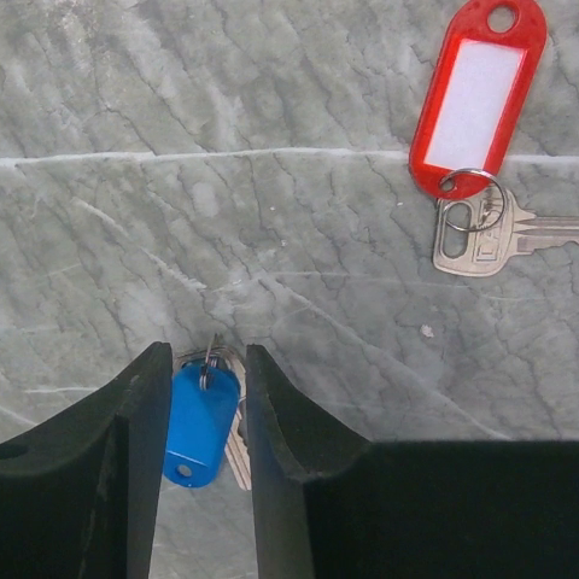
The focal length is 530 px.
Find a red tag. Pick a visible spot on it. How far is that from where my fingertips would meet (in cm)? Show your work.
Where the fingertips would meet: at (205, 353), depth ≈ 14.9 cm
Red tag: at (487, 60), depth ≈ 12.4 cm
Ahead = object depth − fingertip depth = 12.4 − 14.9 = -2.5 cm
Right of the fingertips ≈ 6.8 cm
Down from the fingertips ≈ -7.3 cm
Distance = √(ahead² + right² + down²) = √((-2.5)² + 6.8² + (-7.3)²) = 10.3 cm
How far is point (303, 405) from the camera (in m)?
0.10
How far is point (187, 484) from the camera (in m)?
0.18
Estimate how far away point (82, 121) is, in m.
0.15
